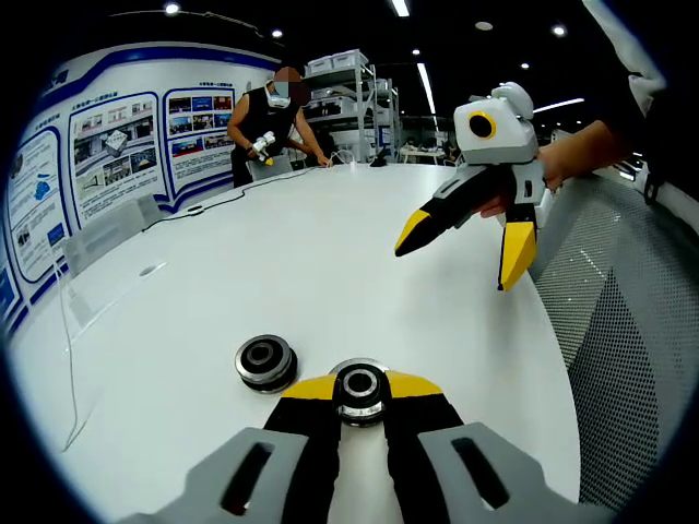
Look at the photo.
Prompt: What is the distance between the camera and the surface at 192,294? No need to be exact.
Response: 9 inches, roughly.

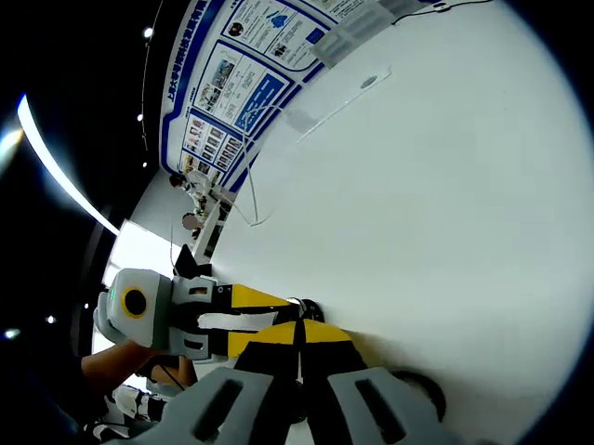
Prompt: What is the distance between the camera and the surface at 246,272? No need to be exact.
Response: 12 inches, roughly.

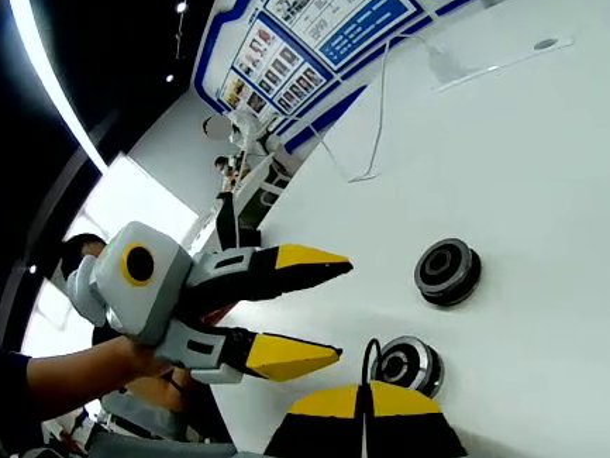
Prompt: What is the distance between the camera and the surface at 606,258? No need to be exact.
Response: 4 inches, roughly.

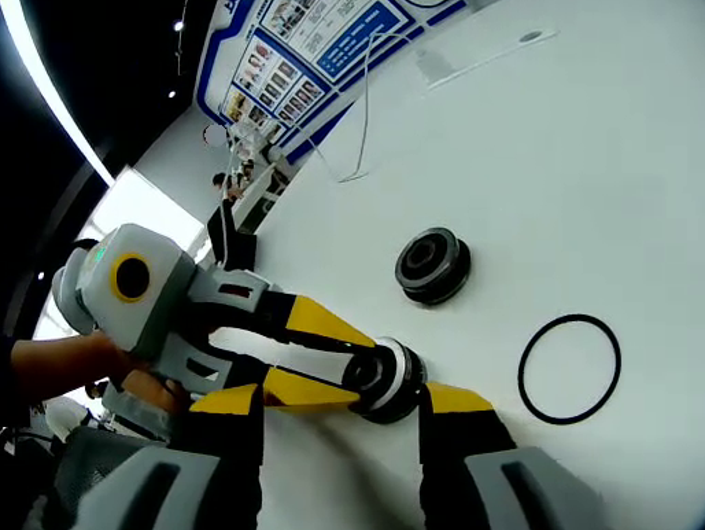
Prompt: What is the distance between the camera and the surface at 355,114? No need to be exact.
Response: 28 inches, roughly.

